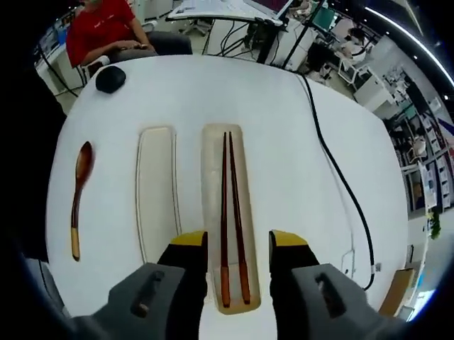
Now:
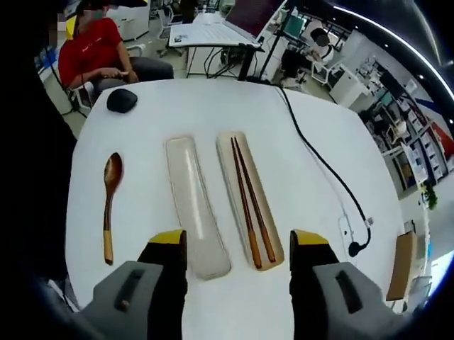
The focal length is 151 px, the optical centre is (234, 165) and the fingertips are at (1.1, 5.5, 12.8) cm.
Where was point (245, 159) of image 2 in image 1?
[236, 161]
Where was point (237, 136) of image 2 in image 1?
[233, 131]
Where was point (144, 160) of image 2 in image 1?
[117, 151]
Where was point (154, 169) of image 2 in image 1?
[123, 164]
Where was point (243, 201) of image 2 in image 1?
[222, 215]
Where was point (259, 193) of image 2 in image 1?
[246, 207]
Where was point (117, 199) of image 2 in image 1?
[85, 195]
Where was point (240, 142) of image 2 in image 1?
[235, 139]
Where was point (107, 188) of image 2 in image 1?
[76, 181]
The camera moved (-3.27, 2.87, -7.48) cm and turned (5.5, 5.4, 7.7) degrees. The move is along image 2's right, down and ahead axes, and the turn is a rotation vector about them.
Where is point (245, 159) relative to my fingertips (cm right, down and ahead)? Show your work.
Match in image 1: (236, 161)
Lens distortion: small
Without the rotation = (236, 161) rotated by (-5.5, -5.4, -7.7) degrees = (222, 176)
Parallax in x = 222 - 245 = -23 px
Pixels from centre = 222 - 234 = -12 px
Depth = (focal length * move right - pixels from centre * move ahead) / parallax = (151 * (-3.27) - (-12) * (-7.48)) / (-23) = (-493.77 - 89.76) / (-23) = -583.53 / (-23) = 25.4 cm
Right of the camera: about 1.8 cm
Down from the camera: about -1.2 cm
From the fingertips = (right, down, depth) - fingertips = (1.8, -1.2, 25.4) - (1.1, 5.5, 12.8) = (0.7, -6.7, 12.6) cm
Between the fingers? no
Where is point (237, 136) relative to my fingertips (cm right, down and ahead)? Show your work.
Match in image 1: (233, 131)
Lens distortion: small
Without the rotation = (233, 131) rotated by (-5.5, -5.4, -7.7) degrees = (215, 147)
Parallax in x = 215 - 237 = -22 px
Pixels from centre = 215 - 234 = -19 px
Depth = (focal length * move right - pixels from centre * move ahead) / parallax = (151 * (-3.27) - (-19) * (-7.48)) / (-22) = (-493.77 - 142.12) / (-22) = -635.89 / (-22) = 28.9 cm
Right of the camera: about 0.5 cm
Down from the camera: about -5.8 cm
From the fingertips = (right, down, depth) - fingertips = (0.5, -5.8, 28.9) - (1.1, 5.5, 12.8) = (-0.6, -11.3, 16.1) cm
Between the fingers? no
